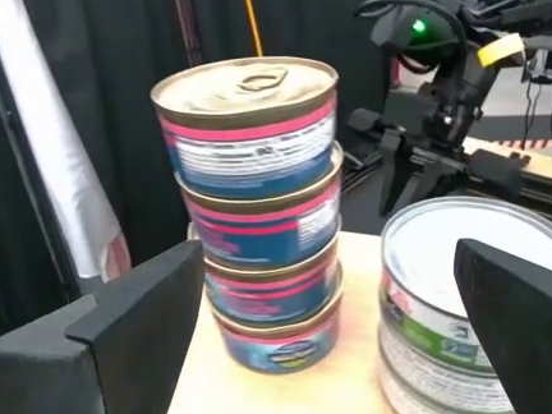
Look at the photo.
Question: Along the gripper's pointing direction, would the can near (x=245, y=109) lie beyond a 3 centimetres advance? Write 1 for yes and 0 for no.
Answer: 1

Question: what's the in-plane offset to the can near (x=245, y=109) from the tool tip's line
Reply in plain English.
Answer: Shift it 2.7 centimetres left and 3.0 centimetres up.

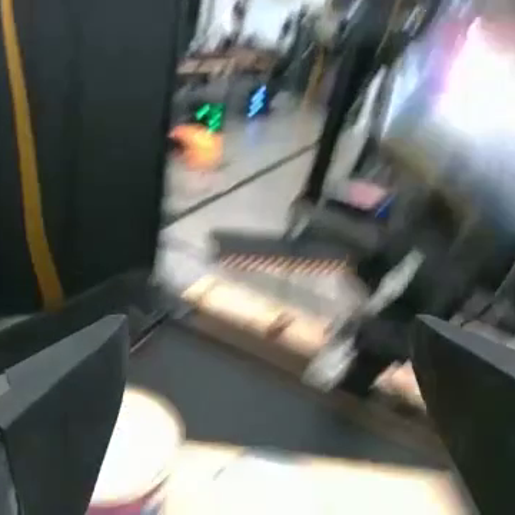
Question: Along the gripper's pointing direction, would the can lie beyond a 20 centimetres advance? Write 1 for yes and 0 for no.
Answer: 0

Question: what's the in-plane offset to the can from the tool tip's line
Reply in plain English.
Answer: Shift it 5.6 centimetres left and 14.2 centimetres down.

